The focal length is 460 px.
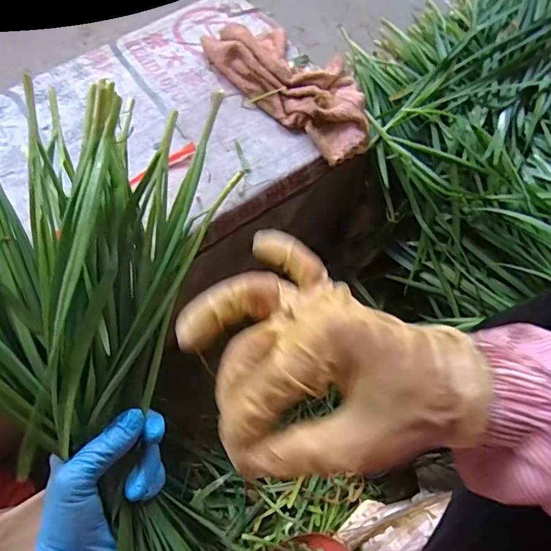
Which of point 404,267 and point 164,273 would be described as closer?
point 164,273

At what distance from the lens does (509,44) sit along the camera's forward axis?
574mm

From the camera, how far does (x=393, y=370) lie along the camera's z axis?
0.198 meters

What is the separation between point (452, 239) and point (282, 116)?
0.838 ft

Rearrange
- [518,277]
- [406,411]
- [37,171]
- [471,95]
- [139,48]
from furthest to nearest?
[139,48]
[471,95]
[518,277]
[37,171]
[406,411]

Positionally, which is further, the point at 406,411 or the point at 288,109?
the point at 288,109

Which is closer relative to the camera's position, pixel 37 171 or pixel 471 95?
pixel 37 171

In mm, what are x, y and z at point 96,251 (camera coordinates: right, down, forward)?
(-116, -15, 297)

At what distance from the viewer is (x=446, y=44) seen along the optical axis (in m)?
0.596

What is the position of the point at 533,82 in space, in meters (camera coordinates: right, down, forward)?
(0.313, -0.234, 0.556)

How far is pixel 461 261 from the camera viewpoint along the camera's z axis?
54.8 cm

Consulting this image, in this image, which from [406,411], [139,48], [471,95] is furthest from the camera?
[139,48]

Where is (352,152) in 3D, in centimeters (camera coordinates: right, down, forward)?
(9.4, -14.9, 55.5)

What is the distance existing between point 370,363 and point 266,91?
0.468m

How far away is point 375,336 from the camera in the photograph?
0.661 ft

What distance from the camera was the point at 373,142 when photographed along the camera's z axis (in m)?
0.579

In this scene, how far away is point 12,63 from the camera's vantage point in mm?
955

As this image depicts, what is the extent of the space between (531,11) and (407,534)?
0.631 meters

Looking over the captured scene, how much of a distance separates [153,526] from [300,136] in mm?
439

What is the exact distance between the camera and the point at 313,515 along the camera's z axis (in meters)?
0.606

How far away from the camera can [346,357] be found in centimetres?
19.6

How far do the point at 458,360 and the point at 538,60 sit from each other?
0.522 m

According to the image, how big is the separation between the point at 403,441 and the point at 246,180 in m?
0.395
